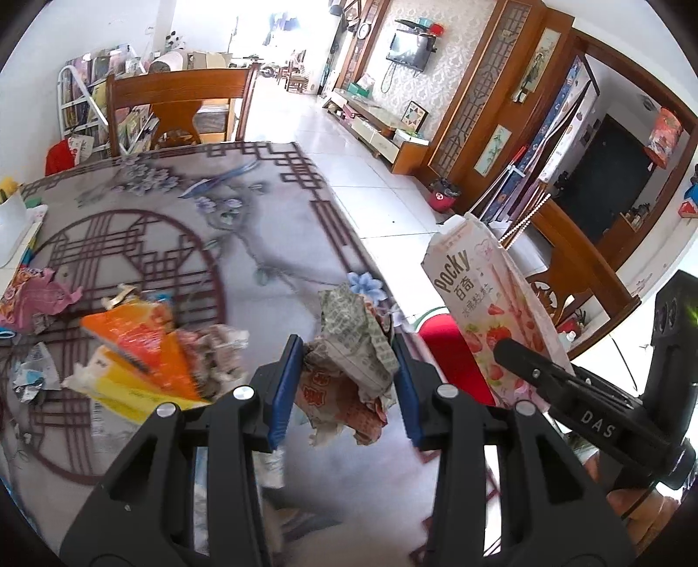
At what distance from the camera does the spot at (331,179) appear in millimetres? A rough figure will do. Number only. 2059
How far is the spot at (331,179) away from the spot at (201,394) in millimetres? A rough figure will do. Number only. 2061
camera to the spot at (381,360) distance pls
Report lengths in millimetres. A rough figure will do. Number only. 97
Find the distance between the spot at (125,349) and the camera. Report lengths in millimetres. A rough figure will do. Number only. 141
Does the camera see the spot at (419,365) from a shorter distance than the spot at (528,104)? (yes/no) yes
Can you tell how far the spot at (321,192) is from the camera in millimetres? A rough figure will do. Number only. 522
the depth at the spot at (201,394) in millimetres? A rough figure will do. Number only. 182
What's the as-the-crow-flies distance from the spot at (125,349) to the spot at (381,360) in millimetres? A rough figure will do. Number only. 182
